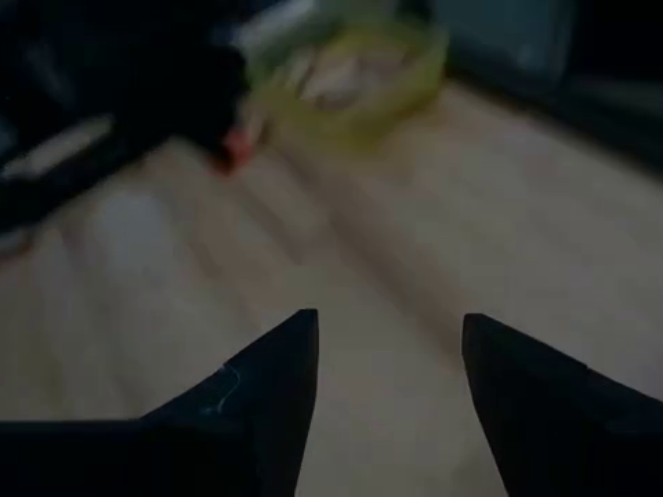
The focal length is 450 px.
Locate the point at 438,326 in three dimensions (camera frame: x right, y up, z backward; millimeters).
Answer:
(93, -68, -387)

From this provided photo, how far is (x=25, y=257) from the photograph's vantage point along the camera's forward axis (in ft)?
1.917

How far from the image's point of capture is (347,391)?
0.373 metres

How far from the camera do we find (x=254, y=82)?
2.164ft

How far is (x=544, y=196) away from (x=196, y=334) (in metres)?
0.371

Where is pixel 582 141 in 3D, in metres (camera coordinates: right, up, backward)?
(0.270, 0.115, -0.470)

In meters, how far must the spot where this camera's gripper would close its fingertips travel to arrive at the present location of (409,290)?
0.314

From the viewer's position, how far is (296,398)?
0.270 feet

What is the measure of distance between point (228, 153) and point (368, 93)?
203mm

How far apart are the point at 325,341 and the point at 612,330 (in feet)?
0.781

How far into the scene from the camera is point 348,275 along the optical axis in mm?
443

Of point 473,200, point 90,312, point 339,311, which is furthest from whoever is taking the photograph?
point 90,312

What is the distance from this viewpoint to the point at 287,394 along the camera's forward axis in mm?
75

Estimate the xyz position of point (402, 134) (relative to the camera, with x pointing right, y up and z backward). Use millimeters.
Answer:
(88, 140, -549)

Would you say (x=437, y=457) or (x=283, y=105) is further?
(x=283, y=105)

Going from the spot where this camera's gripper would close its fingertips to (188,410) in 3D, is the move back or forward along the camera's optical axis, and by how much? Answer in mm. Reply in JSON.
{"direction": "back", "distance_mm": 47}

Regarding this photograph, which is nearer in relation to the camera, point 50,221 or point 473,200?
point 473,200

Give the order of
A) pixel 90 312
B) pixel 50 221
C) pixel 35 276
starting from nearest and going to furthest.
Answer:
pixel 90 312
pixel 35 276
pixel 50 221

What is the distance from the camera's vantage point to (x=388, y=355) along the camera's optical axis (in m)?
0.383

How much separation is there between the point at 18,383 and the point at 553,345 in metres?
0.510

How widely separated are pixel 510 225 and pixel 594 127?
14.9 cm

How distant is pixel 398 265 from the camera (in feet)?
1.428

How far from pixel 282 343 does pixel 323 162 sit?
0.484 meters

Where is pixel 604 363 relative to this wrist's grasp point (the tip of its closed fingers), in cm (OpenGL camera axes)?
(19.4, -7.0, -22.5)

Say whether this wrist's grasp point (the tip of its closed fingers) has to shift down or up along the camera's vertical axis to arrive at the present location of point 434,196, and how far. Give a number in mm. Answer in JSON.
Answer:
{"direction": "up", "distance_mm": 74}

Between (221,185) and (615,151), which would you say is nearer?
(615,151)

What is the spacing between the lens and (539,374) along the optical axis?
0.235 feet
